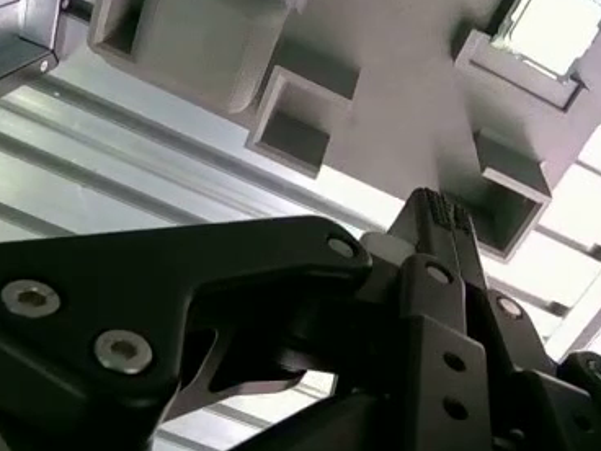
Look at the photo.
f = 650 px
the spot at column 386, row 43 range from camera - 28.3 centimeters
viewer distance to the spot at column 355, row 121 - 30.2 centimeters
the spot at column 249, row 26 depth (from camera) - 15.0 centimeters
